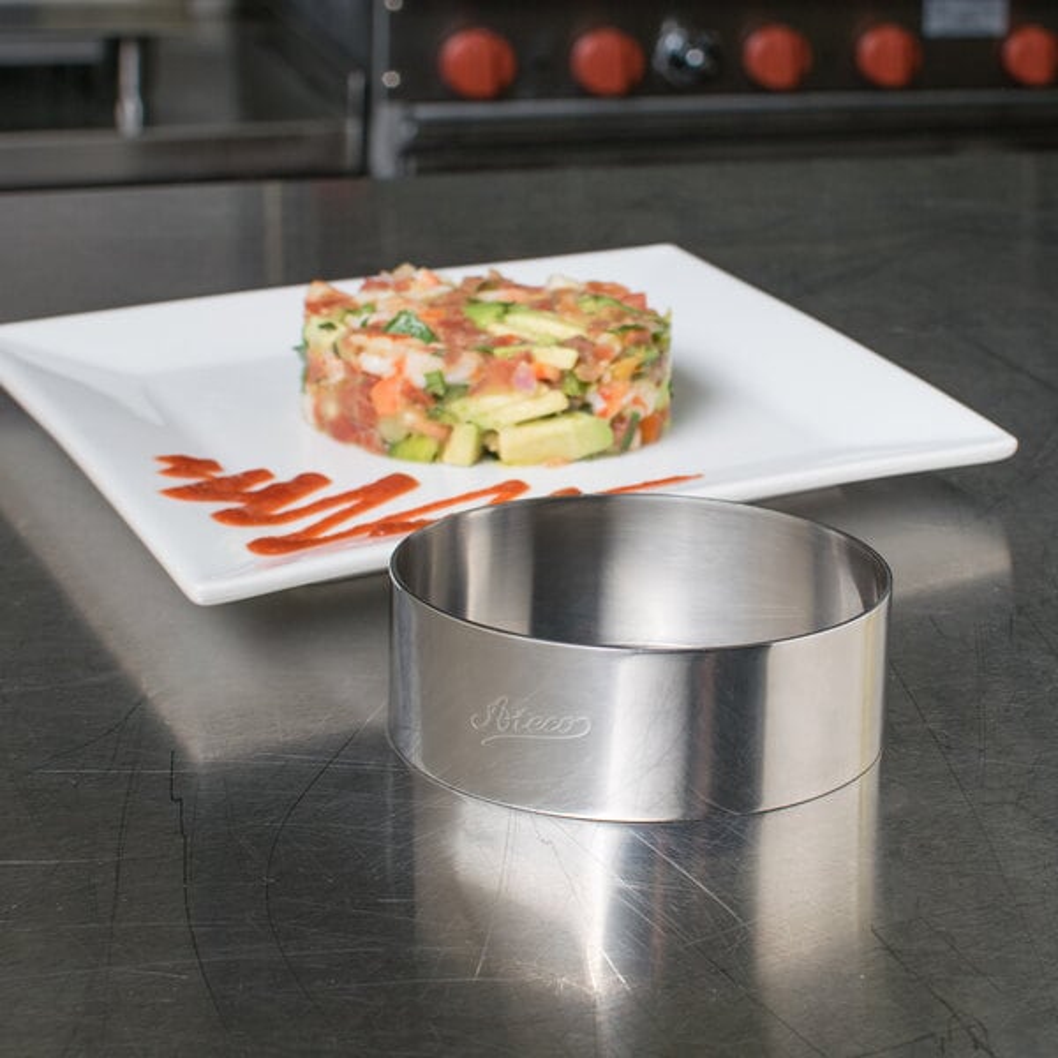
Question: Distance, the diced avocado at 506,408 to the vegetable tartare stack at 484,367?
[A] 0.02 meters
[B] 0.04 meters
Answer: A

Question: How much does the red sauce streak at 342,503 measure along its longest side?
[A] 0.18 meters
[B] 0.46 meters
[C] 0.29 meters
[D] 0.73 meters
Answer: A

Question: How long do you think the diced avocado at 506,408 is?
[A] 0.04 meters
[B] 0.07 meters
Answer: A

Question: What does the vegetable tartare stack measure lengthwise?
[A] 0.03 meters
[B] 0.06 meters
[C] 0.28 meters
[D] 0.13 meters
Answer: D

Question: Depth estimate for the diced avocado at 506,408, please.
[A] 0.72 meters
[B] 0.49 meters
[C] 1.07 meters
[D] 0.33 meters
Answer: C

